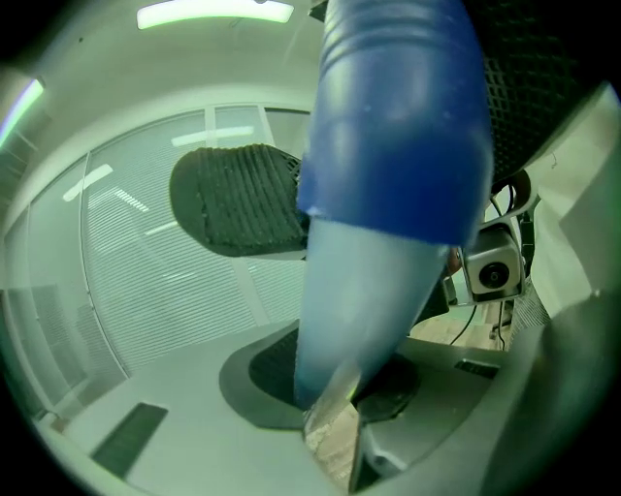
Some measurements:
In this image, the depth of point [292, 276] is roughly 1059 mm.
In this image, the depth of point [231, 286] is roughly 870 mm.
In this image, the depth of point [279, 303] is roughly 998 mm.
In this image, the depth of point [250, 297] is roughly 912 mm.
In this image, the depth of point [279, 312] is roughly 989 mm.
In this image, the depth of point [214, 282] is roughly 829 mm.
